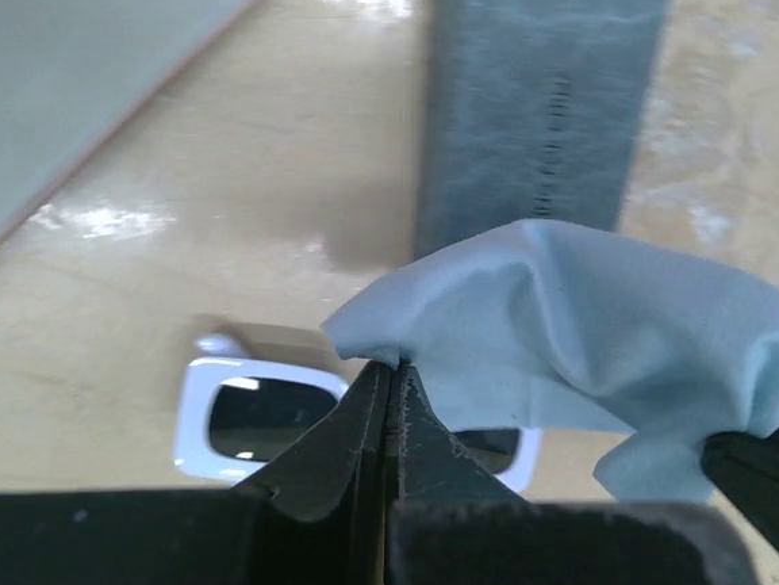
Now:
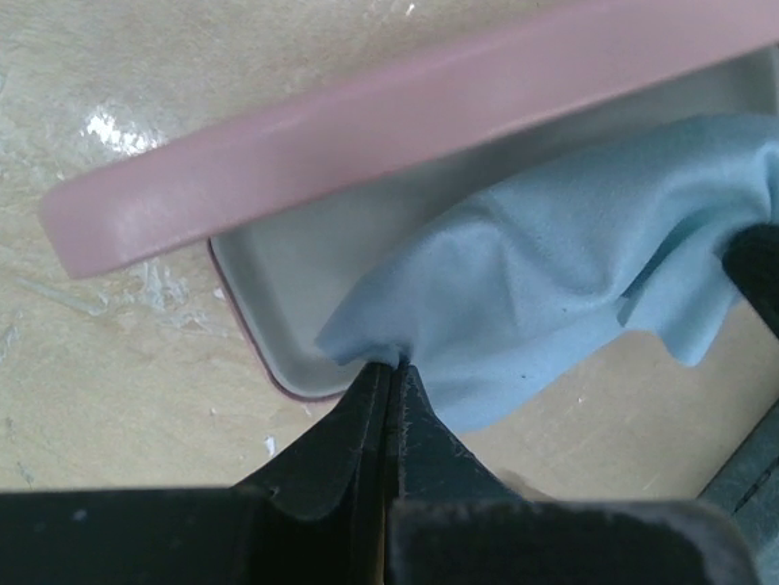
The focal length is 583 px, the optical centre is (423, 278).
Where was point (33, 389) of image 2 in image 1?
out of view
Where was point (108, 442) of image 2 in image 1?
out of view
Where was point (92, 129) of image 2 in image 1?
out of view
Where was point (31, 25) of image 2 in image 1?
out of view
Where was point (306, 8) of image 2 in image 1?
out of view
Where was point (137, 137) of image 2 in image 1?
out of view
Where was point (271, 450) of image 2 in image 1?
out of view
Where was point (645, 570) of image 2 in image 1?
on the gripper
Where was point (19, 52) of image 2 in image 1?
out of view
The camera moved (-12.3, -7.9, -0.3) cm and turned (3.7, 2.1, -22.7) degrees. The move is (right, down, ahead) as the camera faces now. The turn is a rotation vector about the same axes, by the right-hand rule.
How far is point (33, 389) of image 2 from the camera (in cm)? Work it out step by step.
Same point in image 1: out of view, so can't triangulate
Estimated depth ≈ 18.3 cm
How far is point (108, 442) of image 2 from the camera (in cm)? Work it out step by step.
Same point in image 1: out of view, so can't triangulate
Estimated depth ≈ 19.3 cm
